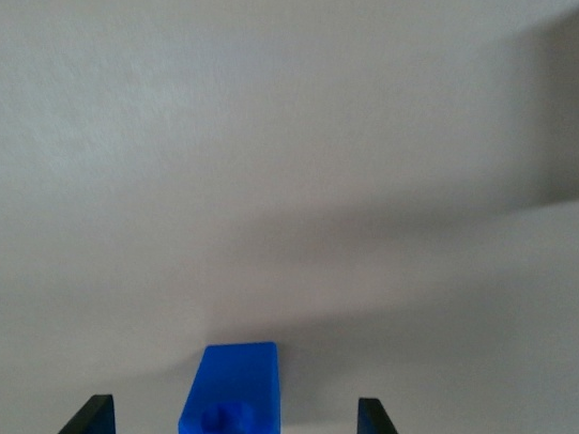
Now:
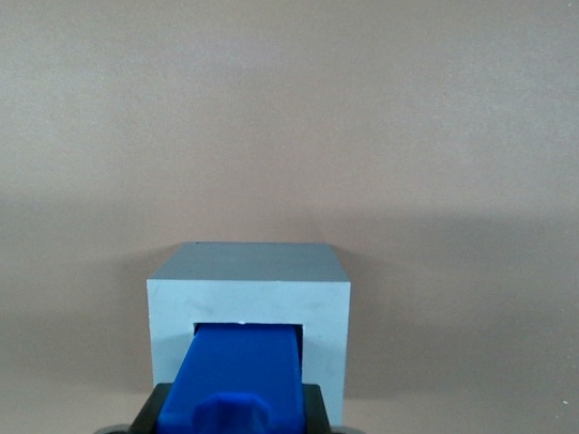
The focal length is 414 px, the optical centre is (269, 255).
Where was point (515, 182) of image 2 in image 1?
out of view
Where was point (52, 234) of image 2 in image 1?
[443, 34]
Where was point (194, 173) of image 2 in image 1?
out of view
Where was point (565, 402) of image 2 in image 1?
out of view
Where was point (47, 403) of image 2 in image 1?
[443, 251]
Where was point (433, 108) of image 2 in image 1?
out of view
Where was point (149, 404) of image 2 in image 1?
on the gripper
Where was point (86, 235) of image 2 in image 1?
[482, 26]
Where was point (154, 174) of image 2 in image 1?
out of view
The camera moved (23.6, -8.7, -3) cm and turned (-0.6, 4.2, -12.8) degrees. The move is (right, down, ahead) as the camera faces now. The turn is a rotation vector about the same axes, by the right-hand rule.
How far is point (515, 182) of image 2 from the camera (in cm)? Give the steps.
Match in image 1: out of view, so can't triangulate
Depth by eye ≈ 24.9 cm
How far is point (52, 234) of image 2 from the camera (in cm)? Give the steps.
Match in image 1: (443, 34)
Lens distortion: small
Corrected for the turn = (443, 34) rotated by (0.6, -4.2, 12.8) degrees = (453, 75)
Parallax in x = 453 - 52 = 401 px
Pixels from centre = 453 - 269 = 184 px
Depth = (focal length · move right - pixels from centre · move ahead) / parallax = (414 · 23.6 - 184 · (-3)) / 401 = (9770.4 - (-552)) / 401 = 10322.4 / 401 = 25.7 cm
